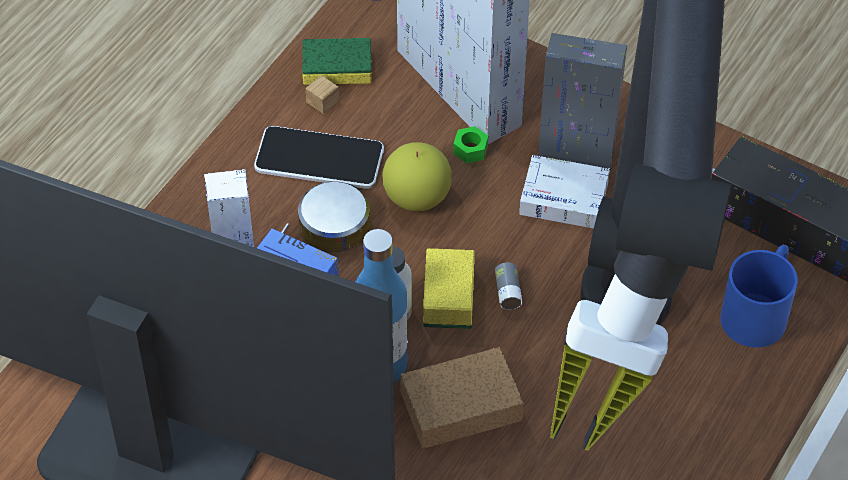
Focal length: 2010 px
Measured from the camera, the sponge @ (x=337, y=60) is 254 centimetres away.
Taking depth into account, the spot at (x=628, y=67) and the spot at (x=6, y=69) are 107 centimetres apart.
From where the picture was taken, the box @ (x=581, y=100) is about 237 centimetres away.
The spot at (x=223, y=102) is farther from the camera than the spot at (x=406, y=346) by 117 centimetres.
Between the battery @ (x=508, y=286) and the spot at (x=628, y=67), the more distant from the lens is the spot at (x=628, y=67).
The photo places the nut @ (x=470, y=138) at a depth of 248 centimetres.
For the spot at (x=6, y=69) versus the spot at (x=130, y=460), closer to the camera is the spot at (x=130, y=460).
